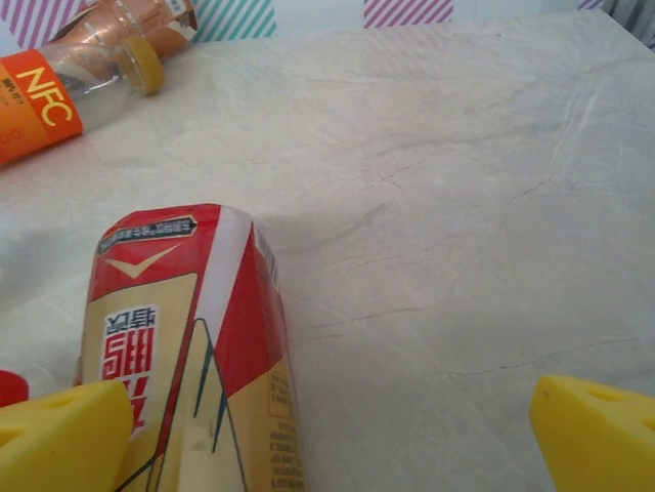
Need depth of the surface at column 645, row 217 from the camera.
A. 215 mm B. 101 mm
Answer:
A
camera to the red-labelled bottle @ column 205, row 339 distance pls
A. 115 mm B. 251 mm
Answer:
A
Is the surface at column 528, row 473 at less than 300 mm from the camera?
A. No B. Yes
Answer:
B
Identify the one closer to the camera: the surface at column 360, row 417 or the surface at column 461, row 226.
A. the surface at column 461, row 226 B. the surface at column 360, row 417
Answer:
B
